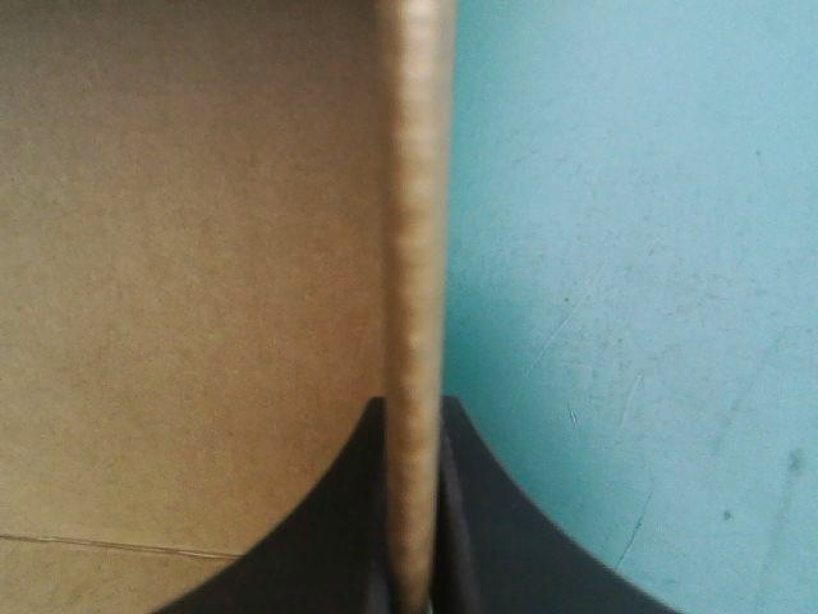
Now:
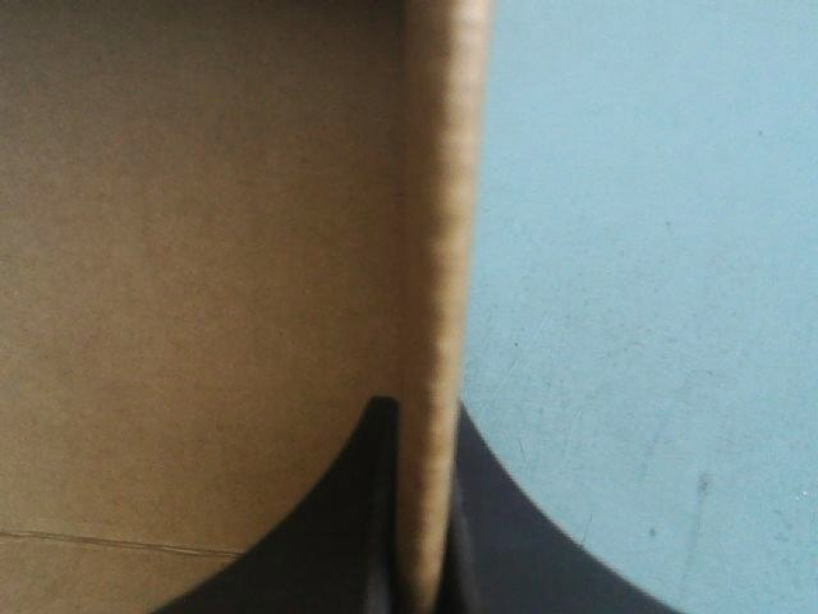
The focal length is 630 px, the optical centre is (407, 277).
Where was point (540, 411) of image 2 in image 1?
[592, 374]
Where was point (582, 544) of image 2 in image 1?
[639, 524]
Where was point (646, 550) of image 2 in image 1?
[718, 535]
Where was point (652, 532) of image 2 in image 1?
[726, 515]
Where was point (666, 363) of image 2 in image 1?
[751, 319]
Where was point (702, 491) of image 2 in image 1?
[792, 470]
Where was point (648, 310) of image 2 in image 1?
[730, 256]
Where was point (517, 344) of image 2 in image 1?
[567, 300]
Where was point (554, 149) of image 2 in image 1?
[616, 75]
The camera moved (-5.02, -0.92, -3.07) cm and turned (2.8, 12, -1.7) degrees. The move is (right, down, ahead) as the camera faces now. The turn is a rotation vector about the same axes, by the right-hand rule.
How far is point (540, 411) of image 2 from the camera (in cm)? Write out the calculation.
Match in image 1: (592, 374)
Lens distortion: small
Without the rotation = (592, 374) rotated by (-2.8, -12, 1.7) degrees = (453, 405)
Parallax in x = 453 − 540 = -87 px
Pixels from centre = 453 − 407 = 46 px
Depth = (focal length × move right − pixels from centre × move ahead) / parallax = (630 × (-5.02) − 46 × (-3.07)) / (-87) = (-3162.6 − (-141.22)) / (-87) = -3021.38 / (-87) = 34.7 cm
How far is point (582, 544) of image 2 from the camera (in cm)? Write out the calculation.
Match in image 1: (639, 524)
Lens distortion: small
Without the rotation = (639, 524) rotated by (-2.8, -12, 1.7) degrees = (494, 551)
Parallax in x = 494 − 582 = -88 px
Pixels from centre = 494 − 407 = 87 px
Depth = (focal length × move right − pixels from centre × move ahead) / parallax = (630 × (-5.02) − 87 × (-3.07)) / (-88) = (-3162.6 − (-267.09)) / (-88) = -2895.51 / (-88) = 32.9 cm
